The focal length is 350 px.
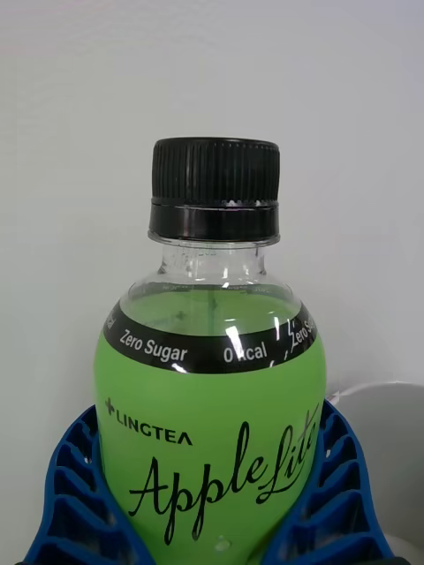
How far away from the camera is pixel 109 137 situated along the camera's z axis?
0.23 m

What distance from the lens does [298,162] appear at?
29.0cm

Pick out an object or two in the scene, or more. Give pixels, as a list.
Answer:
- upright PET bottle (210,424)

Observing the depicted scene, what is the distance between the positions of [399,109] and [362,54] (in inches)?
2.42

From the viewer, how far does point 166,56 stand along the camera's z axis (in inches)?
9.37

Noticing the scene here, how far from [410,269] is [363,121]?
167 millimetres

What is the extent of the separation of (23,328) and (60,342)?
0.03 meters

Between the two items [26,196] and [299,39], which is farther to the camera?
[299,39]

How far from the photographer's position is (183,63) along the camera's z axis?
0.24 metres

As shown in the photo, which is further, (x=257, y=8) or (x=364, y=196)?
(x=364, y=196)

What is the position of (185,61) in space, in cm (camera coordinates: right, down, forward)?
(-1.8, -15.7, 24.3)

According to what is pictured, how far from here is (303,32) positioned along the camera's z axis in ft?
0.91

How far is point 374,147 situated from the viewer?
318 mm

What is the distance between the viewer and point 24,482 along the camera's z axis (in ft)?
0.74

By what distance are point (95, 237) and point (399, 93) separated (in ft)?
0.99

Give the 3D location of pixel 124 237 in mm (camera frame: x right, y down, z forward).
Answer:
(-60, -33, 242)

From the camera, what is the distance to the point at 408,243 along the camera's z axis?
36.5cm

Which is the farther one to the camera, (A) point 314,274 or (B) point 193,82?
(A) point 314,274
